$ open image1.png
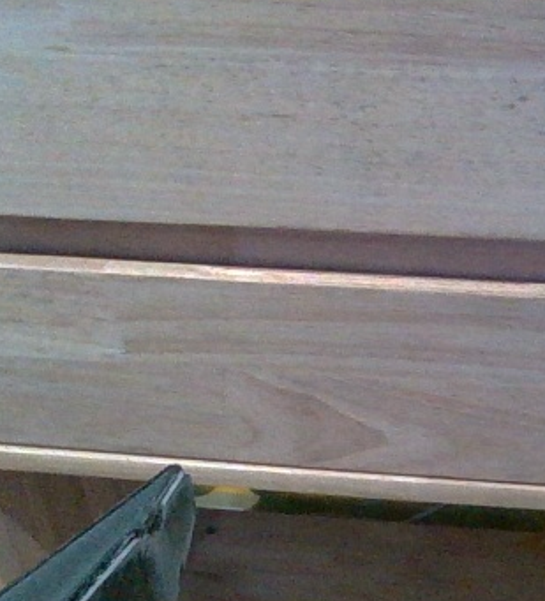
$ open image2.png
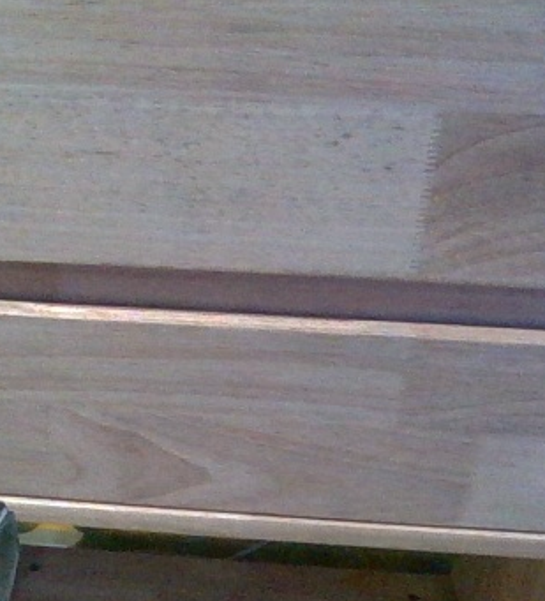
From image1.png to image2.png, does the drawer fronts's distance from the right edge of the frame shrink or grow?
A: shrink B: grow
B
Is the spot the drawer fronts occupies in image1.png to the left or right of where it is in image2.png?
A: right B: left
A
